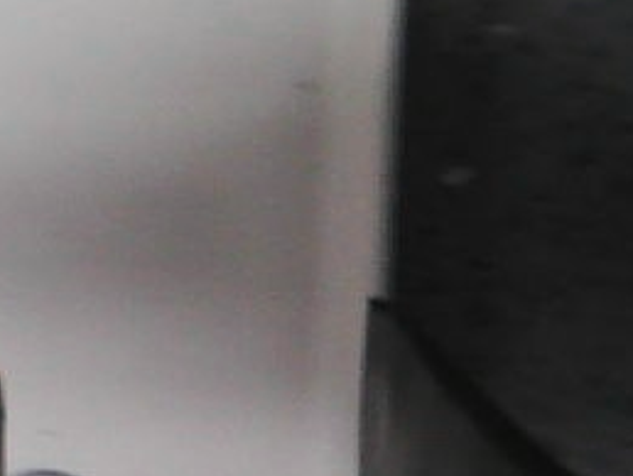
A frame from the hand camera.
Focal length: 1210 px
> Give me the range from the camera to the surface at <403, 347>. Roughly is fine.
~11 cm
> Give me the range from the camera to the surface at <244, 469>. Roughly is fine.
~20 cm
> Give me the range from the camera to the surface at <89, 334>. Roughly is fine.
~19 cm
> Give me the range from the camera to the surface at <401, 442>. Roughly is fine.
~10 cm
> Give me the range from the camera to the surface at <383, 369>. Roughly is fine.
~11 cm
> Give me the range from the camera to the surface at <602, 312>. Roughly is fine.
~20 cm
